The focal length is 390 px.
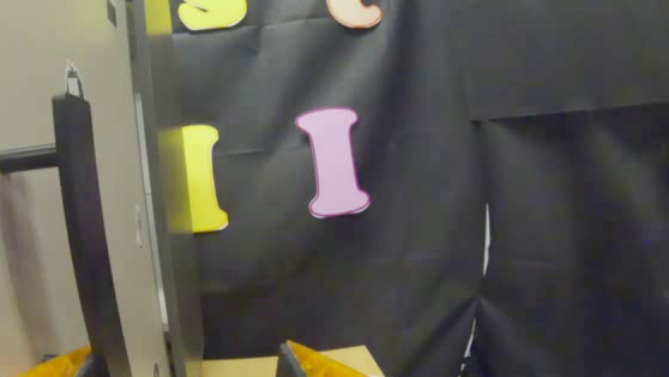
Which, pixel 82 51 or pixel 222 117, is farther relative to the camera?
pixel 222 117

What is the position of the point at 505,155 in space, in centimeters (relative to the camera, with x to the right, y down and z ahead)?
(43.3, -9.0, 88.1)

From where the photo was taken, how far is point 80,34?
19.7cm

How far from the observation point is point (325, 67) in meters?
0.902

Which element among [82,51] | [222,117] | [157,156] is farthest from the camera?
[222,117]

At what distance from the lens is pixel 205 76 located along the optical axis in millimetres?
857

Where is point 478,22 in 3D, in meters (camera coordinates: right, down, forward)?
(0.402, -0.444, 0.831)

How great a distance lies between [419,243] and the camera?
0.971m

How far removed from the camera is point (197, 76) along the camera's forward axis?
853 mm

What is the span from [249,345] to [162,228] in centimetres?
69.1

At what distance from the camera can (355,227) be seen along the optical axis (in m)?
0.940

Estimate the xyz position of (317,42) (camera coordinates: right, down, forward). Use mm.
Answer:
(-18, -403, 896)

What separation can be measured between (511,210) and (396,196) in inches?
12.02

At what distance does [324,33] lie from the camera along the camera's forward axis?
897 millimetres

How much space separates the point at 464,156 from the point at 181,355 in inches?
32.74

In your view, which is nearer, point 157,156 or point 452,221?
point 157,156

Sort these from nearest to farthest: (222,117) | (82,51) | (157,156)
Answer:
(82,51)
(157,156)
(222,117)

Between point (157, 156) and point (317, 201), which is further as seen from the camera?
point (317, 201)

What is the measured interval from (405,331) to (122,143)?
94.7cm

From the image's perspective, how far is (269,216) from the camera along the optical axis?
0.901 m

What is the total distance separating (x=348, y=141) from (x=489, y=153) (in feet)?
1.228

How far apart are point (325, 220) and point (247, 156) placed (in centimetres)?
25.3

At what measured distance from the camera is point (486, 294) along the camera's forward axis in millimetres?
989
